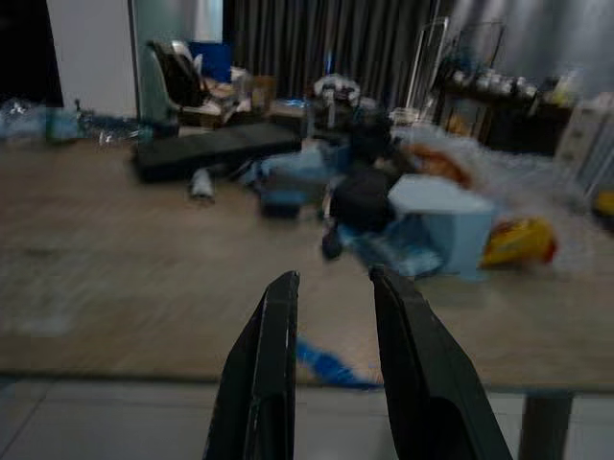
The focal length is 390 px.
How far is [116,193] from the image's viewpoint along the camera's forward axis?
484 millimetres

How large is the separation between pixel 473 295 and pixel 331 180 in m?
0.27

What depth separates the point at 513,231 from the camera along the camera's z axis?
1.262 ft

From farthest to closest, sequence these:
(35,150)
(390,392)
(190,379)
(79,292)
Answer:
(35,150), (79,292), (190,379), (390,392)

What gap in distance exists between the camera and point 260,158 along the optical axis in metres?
0.57

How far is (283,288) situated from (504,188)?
0.39 meters

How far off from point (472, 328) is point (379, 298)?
242mm

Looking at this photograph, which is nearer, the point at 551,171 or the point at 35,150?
the point at 551,171

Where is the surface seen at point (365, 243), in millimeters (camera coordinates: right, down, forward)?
(58, 19, 398)

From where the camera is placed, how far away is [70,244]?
358mm

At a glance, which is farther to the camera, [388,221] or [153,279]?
[388,221]

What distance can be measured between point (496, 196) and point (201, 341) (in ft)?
1.06

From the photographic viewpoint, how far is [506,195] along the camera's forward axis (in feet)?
1.34

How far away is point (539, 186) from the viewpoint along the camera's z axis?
414 mm

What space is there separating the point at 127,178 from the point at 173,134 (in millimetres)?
204

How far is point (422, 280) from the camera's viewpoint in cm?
36.7

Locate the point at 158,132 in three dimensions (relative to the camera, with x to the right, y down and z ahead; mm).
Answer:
(-267, -166, 699)

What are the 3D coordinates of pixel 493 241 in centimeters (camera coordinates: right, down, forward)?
(18.4, 1.6, 38.6)

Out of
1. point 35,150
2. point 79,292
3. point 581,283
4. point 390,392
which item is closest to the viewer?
point 390,392

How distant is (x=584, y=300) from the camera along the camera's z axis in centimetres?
35.7

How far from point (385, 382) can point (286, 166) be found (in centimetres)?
51.0

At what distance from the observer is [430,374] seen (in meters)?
0.07

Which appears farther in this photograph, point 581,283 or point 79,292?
point 581,283
